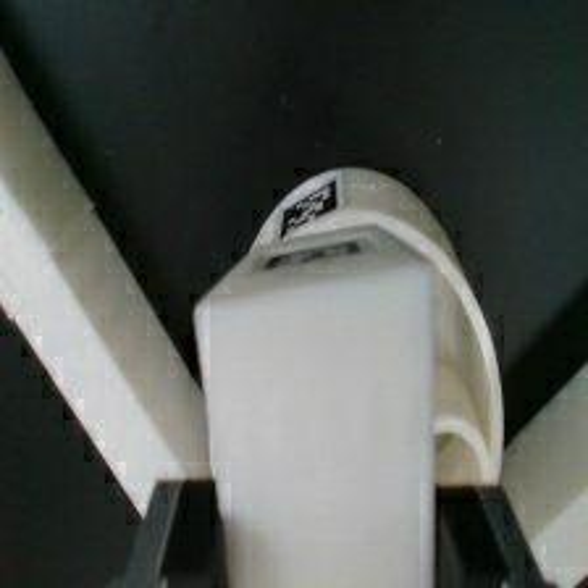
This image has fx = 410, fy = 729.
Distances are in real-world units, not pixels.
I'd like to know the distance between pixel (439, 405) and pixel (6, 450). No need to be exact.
7 inches.
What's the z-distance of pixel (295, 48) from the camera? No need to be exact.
6 inches.
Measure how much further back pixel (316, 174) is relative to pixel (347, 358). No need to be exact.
3 inches.
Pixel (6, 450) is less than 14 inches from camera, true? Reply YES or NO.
YES.
